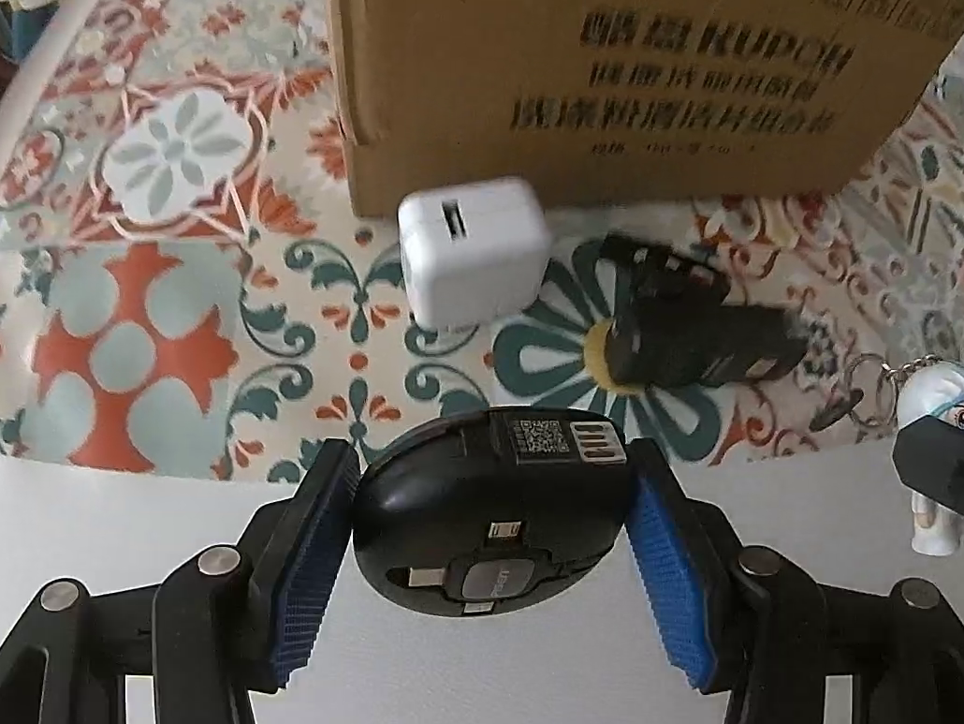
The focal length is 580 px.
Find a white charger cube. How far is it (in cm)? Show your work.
Position in the image: (472, 255)
Edge pixels: (402, 266), (551, 243)
Size in pixels = sqrt((551 - 402)^2 + (266 - 243)^2) = 151 px
Real size: about 4.5 cm
Distance from the camera = focal length * real size / size in pixels = 580 * 4.5 / 151 = 17.3 cm
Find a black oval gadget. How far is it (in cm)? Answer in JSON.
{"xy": [490, 512], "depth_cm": 9.7}
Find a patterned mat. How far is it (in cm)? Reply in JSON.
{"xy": [158, 269], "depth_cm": 20.1}
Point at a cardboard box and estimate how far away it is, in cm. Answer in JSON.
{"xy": [617, 16], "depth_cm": 14.1}
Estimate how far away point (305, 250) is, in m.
0.212
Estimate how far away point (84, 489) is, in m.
0.160
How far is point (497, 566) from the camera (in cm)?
10.2
